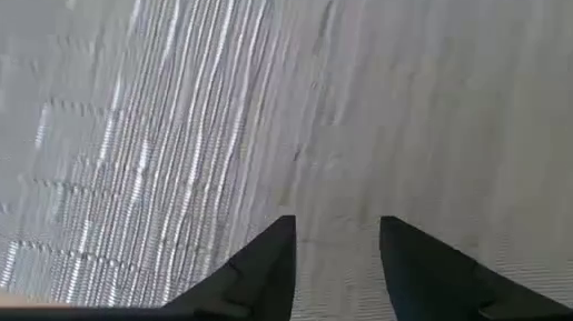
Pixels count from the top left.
<question>So how far away from us is pixel (15, 186) in this picture?
A. 15.0 cm B. 29.1 cm C. 7.7 cm D. 4.0 cm</question>
<answer>A. 15.0 cm</answer>
<question>depth of pixel (404, 299)
A. 8.3 cm B. 4.4 cm</question>
<answer>A. 8.3 cm</answer>
<question>Between pixel (499, 126) and pixel (247, 268), which is further from where the shot was taken?
A. pixel (247, 268) B. pixel (499, 126)</question>
<answer>B. pixel (499, 126)</answer>
<question>Please tell me the depth of pixel (490, 238) as seen from the camera.
A. 12.6 cm B. 7.2 cm</question>
<answer>A. 12.6 cm</answer>
